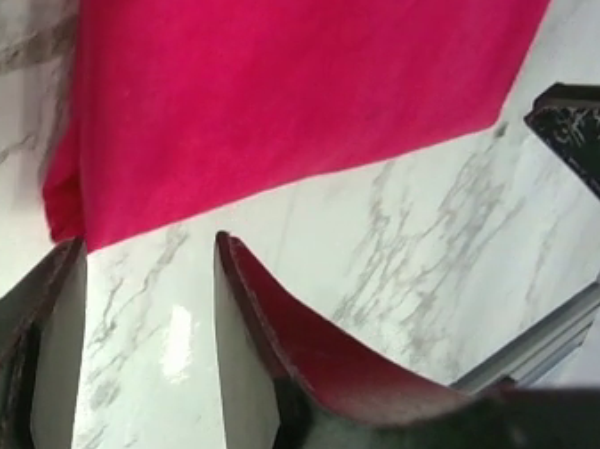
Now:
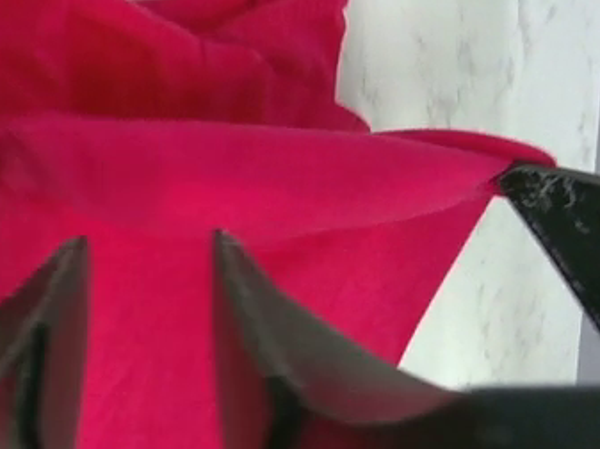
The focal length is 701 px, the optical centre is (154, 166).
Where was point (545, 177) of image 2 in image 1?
moved
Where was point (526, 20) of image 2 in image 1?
out of view
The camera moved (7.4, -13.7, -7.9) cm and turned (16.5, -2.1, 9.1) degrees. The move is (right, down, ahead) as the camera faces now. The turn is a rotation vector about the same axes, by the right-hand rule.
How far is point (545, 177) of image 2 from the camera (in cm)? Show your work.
Match in image 1: it moved, so can't triangulate
Estimated depth ≈ 26.2 cm
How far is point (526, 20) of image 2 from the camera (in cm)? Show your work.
Match in image 1: out of view, so can't triangulate
Estimated depth ≈ 49.3 cm
